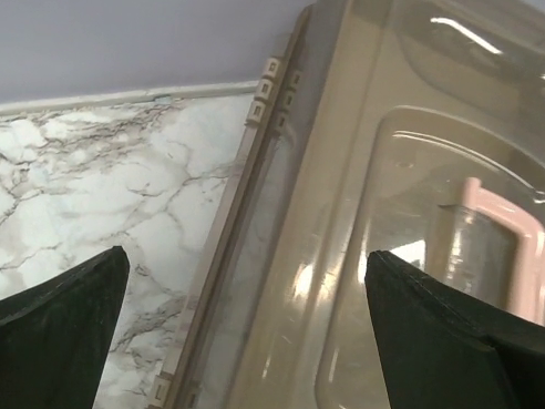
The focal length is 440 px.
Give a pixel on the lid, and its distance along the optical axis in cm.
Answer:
(430, 223), 22.2 cm

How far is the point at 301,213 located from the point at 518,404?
145mm

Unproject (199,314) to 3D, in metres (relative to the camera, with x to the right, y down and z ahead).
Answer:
(-0.048, 0.072, 0.285)

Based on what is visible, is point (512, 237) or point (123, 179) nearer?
point (512, 237)

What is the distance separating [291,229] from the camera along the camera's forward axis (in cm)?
20.0

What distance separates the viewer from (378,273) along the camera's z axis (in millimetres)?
135

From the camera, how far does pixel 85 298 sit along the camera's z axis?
0.115m

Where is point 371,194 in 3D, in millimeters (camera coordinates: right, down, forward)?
(49, -5, 216)

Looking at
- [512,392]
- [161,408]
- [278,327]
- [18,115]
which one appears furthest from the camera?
[18,115]

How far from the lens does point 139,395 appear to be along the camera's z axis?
1.169 feet

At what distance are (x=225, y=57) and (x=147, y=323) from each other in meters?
0.249

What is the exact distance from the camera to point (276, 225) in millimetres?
203

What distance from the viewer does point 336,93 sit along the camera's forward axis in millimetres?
222

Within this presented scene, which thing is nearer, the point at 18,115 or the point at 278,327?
the point at 278,327

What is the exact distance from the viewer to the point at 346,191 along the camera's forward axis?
212 millimetres

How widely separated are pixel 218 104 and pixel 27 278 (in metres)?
0.235

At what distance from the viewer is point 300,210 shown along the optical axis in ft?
0.667

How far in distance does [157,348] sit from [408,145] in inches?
10.59
